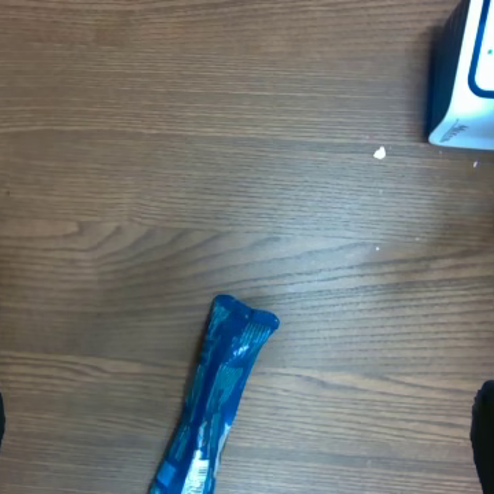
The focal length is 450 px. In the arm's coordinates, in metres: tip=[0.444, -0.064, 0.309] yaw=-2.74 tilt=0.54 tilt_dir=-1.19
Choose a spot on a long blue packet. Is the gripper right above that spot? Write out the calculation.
Long blue packet: at (243, 327)
Going straight down, the gripper lands at: (225, 317)
Offset right in the image ≈ 0.015 m
Offset up in the image ≈ -0.008 m
Image right, in the arm's axes = (cos(yaw), sin(yaw)) = (cos(-2.74), sin(-2.74)) = (-0.920, -0.391)
Image up, in the arm's axes = (-sin(yaw), cos(yaw)) = (0.391, -0.920)
Move = offset right × image right + offset up × image up = 0.015 × (-0.920, -0.391) + (-0.008) × (0.391, -0.920) = (-0.017, 0.001) m
New position = tip + move = (0.444, -0.064) + (-0.017, 0.001) = (0.427, -0.063) m
Length of the move = √((-0.017)² + 0.001²) = 0.017 m
Lined up (within 0.02 m)? 0.017 < 0.02, so yes
